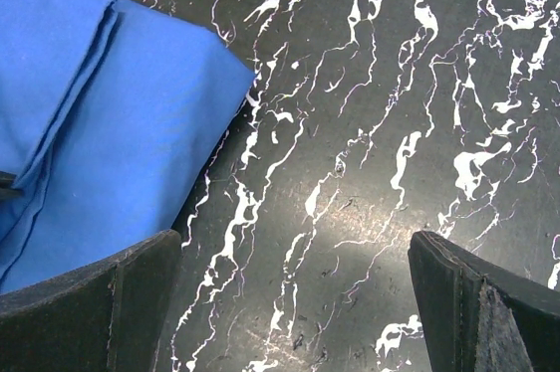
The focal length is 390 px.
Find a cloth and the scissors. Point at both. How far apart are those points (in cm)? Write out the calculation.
Cloth: pixel (119, 94), depth ~ 27.7 cm
Scissors: pixel (6, 179), depth ~ 26.3 cm
Offset across the image ~ 9.3 cm
Depth offset = 27.7 - 26.3 = 1.4 cm
Straight-line distance = sqrt(offset across the image**2 + depth offset**2) = sqrt(9.3**2 + 1.4**2) = 9.4 cm
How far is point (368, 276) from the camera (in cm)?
31.5
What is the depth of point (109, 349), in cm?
9.4
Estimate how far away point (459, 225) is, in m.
0.315
